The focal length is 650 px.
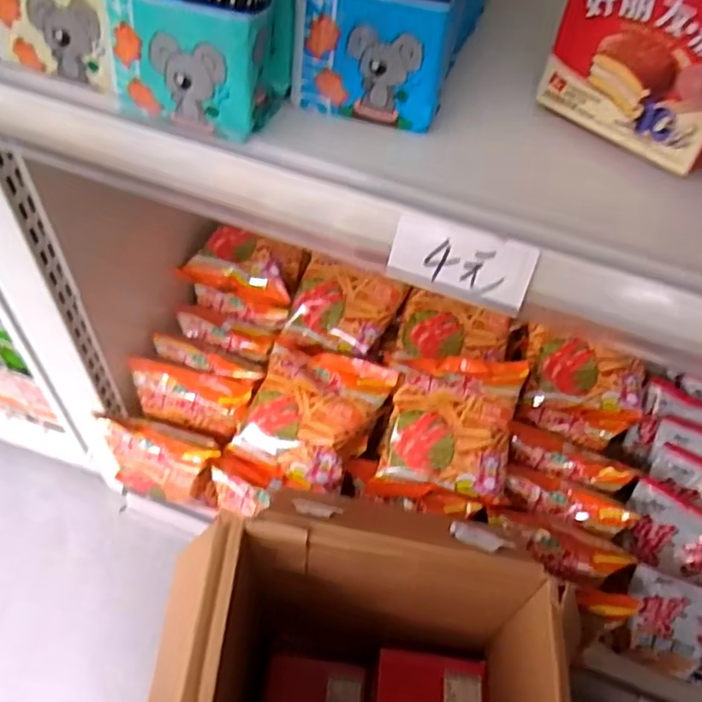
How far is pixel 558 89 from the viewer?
15.28 inches

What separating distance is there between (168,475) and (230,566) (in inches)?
9.01

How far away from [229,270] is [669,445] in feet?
1.73

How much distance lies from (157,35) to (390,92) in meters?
0.13

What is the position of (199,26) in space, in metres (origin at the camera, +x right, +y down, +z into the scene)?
(-0.076, -0.162, 0.322)

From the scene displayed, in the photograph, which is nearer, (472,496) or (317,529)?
(317,529)

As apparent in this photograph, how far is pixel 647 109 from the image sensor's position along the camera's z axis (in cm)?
35.6

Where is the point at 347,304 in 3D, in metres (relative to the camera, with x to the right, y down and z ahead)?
(-0.004, -0.052, 0.713)

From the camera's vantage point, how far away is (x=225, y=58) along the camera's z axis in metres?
0.33

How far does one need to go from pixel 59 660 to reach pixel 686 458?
2.452 ft

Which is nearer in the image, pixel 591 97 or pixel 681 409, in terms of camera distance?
pixel 591 97

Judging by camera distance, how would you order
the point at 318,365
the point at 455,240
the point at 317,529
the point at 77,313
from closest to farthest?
the point at 455,240 → the point at 317,529 → the point at 77,313 → the point at 318,365

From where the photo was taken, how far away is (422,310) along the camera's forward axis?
0.72 m

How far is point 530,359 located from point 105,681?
0.60m

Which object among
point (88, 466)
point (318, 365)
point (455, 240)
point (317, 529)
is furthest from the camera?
point (88, 466)

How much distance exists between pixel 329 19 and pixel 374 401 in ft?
1.23

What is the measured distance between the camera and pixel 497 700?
0.58 metres

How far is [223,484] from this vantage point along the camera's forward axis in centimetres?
65.7

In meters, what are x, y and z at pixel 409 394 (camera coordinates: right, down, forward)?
(0.058, 0.043, 0.643)

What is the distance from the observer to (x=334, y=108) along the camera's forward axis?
383 millimetres

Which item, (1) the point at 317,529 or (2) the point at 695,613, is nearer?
(1) the point at 317,529

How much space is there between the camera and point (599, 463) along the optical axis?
667 millimetres

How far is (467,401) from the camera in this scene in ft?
2.08
